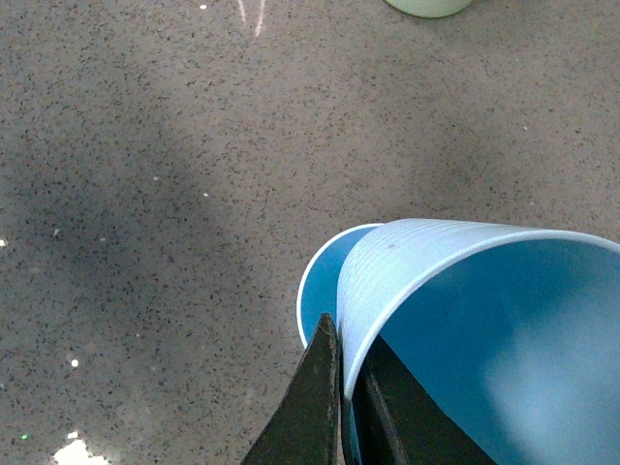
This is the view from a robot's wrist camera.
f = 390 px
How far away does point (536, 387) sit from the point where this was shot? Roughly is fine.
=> 123 mm
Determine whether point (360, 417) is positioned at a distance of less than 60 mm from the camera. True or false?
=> false
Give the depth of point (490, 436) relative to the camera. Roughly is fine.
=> 124 mm
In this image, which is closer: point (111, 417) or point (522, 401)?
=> point (522, 401)
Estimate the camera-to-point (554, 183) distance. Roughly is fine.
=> 288 mm
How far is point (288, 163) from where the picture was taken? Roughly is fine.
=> 261 mm
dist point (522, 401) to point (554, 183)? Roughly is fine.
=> 220 mm
